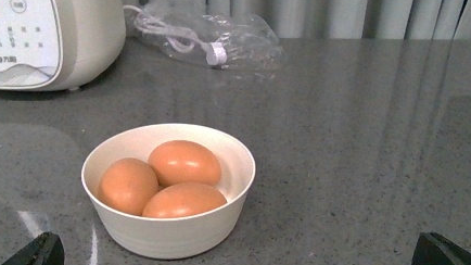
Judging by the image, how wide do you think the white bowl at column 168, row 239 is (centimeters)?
approx. 10.7 cm
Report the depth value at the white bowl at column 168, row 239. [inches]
approx. 10.2 in
